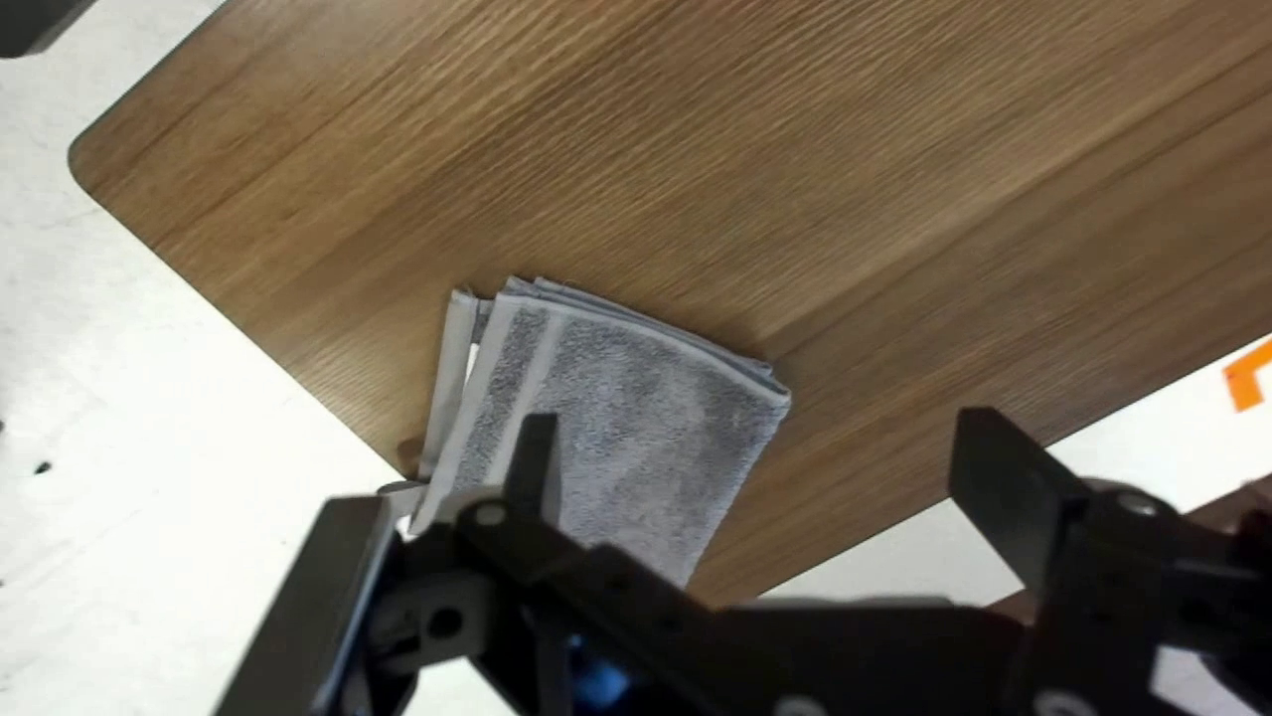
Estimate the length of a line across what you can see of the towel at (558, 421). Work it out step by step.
Real span ≈ 17.7 cm
Endpoints: (433, 396), (755, 461)
Span in pixels = √((755 - 433)² + (461 - 396)²) = 328 px
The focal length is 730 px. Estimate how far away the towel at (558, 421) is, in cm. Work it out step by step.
Distance from the camera = focal length · real span / span in pixels = 730 · 17.7 / 328 = 39.4 cm
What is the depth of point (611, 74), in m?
0.327
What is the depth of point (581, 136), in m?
0.339
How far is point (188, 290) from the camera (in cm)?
104.7
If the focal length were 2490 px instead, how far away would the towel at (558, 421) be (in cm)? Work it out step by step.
Distance from the camera = focal length · real span / span in pixels = 2490 · 17.7 / 328 = 134.4 cm
